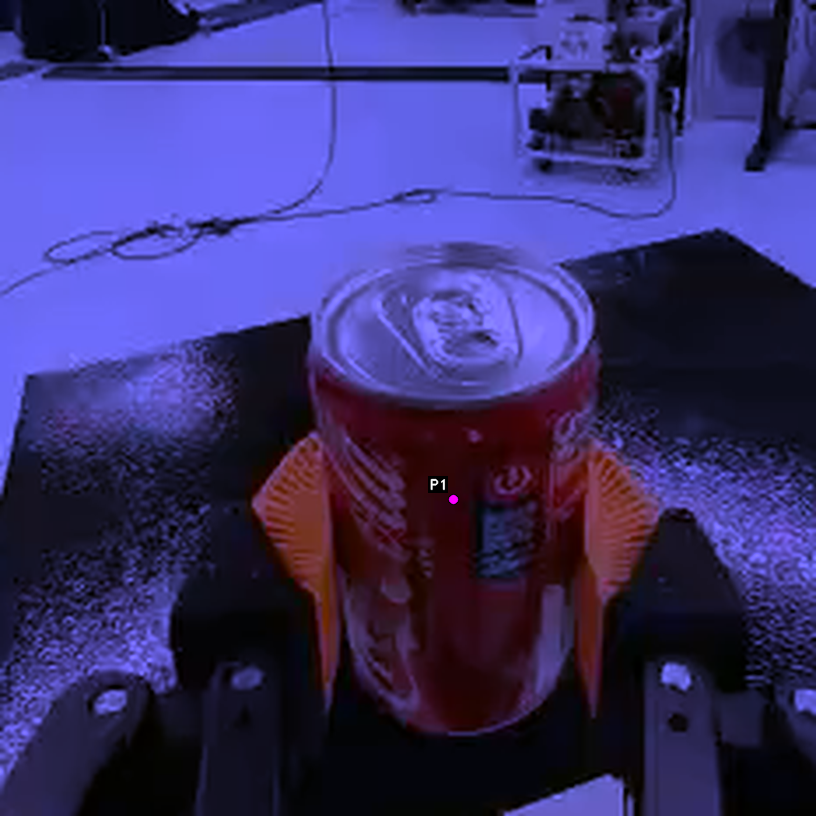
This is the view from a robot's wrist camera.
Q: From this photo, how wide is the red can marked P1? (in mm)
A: Around 51 mm.
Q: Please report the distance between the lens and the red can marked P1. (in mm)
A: Around 163 mm.
